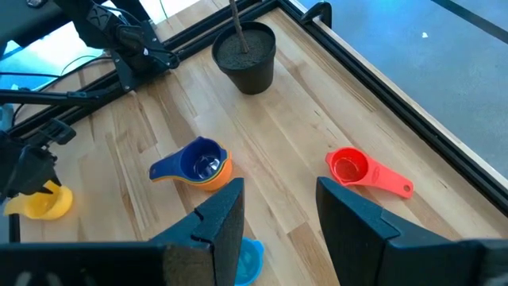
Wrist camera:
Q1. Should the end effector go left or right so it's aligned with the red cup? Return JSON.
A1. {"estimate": "right"}

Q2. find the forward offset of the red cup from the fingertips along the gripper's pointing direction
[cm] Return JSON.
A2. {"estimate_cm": 28}

